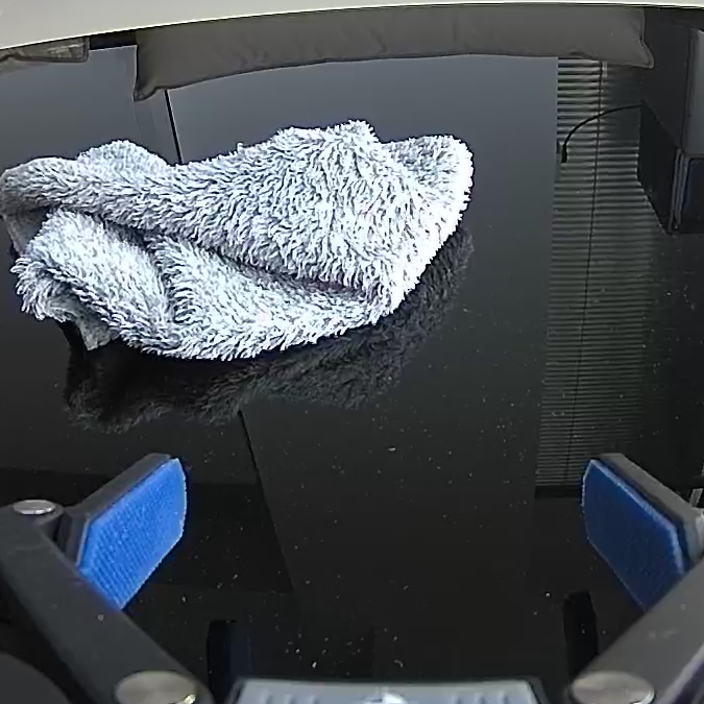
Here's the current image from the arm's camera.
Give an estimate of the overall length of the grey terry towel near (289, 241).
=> 15.0 cm.
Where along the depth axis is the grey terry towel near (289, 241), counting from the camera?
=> 24.2 cm.
